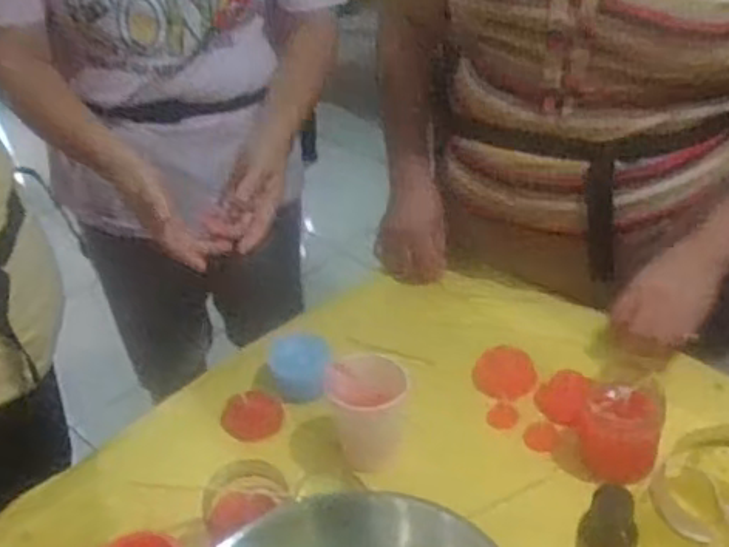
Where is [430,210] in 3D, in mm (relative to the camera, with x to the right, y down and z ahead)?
(74, -70, 980)

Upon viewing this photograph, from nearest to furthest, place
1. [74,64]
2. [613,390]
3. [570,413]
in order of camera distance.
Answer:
1. [613,390]
2. [570,413]
3. [74,64]

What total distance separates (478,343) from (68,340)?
1.197m

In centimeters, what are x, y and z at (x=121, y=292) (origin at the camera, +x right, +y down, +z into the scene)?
(-36.2, 2.9, 130.7)

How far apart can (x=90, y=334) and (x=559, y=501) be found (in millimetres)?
1375

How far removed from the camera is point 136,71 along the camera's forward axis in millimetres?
968

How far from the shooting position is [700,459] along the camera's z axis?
0.766m

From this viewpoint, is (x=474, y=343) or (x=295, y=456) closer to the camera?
(x=295, y=456)

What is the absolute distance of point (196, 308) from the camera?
1332 millimetres

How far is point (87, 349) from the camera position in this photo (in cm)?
189.2

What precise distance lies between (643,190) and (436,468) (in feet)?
1.105

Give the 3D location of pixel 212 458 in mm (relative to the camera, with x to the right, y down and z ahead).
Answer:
(-140, 170, 807)

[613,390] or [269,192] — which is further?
[269,192]

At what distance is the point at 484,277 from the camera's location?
3.177 feet

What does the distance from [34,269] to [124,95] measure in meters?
0.257

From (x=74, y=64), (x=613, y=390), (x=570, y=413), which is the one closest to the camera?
(x=613, y=390)

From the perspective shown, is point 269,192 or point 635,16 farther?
point 269,192

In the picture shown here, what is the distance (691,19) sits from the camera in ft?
2.587

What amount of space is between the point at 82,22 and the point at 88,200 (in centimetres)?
23.5

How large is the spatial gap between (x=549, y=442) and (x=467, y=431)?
0.249 feet

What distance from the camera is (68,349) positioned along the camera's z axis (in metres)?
1.840

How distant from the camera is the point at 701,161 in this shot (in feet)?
2.820

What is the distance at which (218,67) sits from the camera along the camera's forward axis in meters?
0.997
